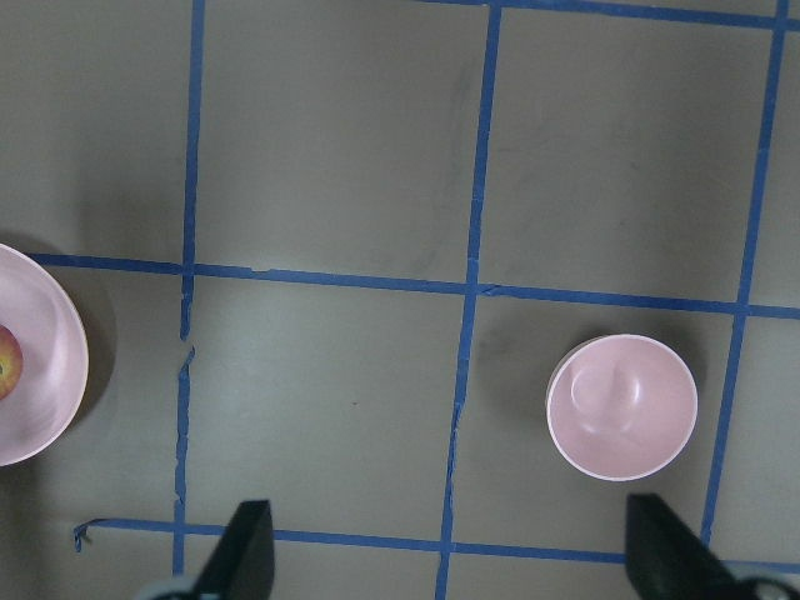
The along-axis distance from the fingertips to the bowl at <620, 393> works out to 346 mm.
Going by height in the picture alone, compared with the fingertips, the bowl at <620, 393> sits higher.
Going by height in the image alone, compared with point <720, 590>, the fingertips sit higher.
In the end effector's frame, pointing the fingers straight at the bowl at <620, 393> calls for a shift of 176 mm right and 58 mm down.
